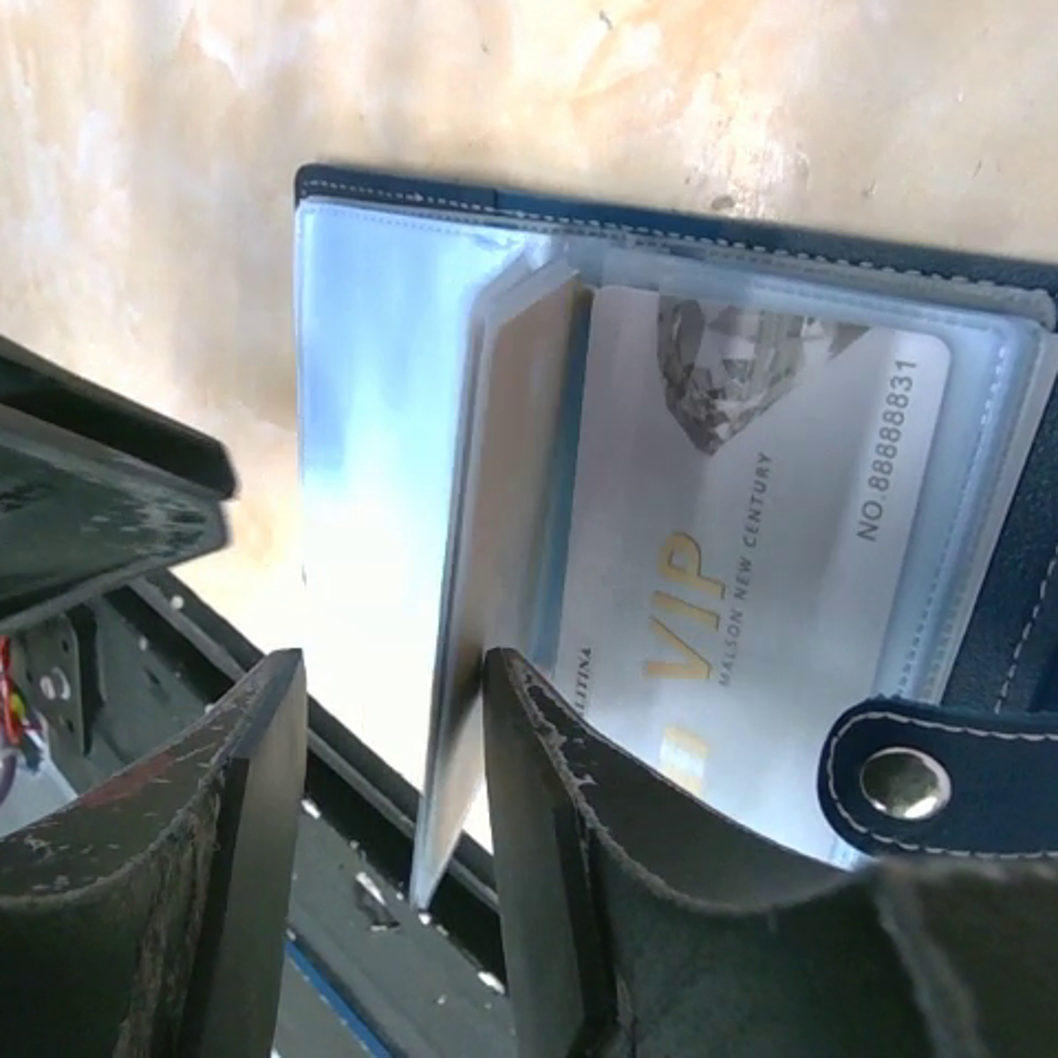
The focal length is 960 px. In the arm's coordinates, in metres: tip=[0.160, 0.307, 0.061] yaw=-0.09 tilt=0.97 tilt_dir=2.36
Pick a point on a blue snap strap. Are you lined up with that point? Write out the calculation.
Blue snap strap: at (1006, 746)
Spot straight below the gripper: (547, 608)
Gap right in the image ≈ 0.077 m
Gap up in the image ≈ 0.010 m (as if seen from straight overhead; perspective puts the point's pixel below the landing spot)
Image right, in the arm's axes = (cos(yaw), sin(yaw)) = (cos(-0.09), sin(-0.09)) = (0.996, -0.090)
Image up, in the arm's axes = (-sin(yaw), cos(yaw)) = (0.090, 0.996)
Move = gap right × image right + gap up × image up = 0.077 × (0.996, -0.090) + 0.010 × (0.090, 0.996) = (0.078, 0.003) m
Goal = tip + move = (0.160, 0.307) + (0.078, 0.003) = (0.238, 0.310) m
Distance to move = √(0.078² + 0.003²) = 0.078 m
Lined up (within 0.02 m)? 0.078 ≥ 0.02, so no
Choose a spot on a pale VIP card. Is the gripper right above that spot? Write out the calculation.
Pale VIP card: at (774, 521)
Spot straight below the gripper: (547, 608)
Gap right in the image ≈ 0.039 m
Gap up in the image ≈ 0.025 m
Image right, in the arm's axes = (cos(yaw), sin(yaw)) = (cos(-0.09), sin(-0.09)) = (0.996, -0.090)
Image up, in the arm's axes = (-sin(yaw), cos(yaw)) = (0.090, 0.996)
Move = gap right × image right + gap up × image up = 0.039 × (0.996, -0.090) + 0.025 × (0.090, 0.996) = (0.041, 0.021) m
Goal = tip + move = (0.160, 0.307) + (0.041, 0.021) = (0.201, 0.328) m
Distance to move = √(0.041² + 0.021²) = 0.046 m
Lined up (within 0.02 m)? 0.046 ≥ 0.02, so no
